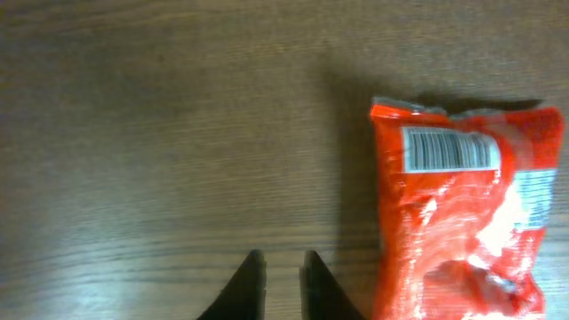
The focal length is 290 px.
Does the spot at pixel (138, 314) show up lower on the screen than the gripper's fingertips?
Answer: Yes.
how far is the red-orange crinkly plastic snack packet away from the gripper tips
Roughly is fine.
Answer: The gap from the gripper tips to the red-orange crinkly plastic snack packet is around 9 cm.
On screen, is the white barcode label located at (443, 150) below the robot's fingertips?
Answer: No.
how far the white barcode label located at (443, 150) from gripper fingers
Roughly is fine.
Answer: From the end effector fingertips to the white barcode label located at (443, 150) it is 8 cm.
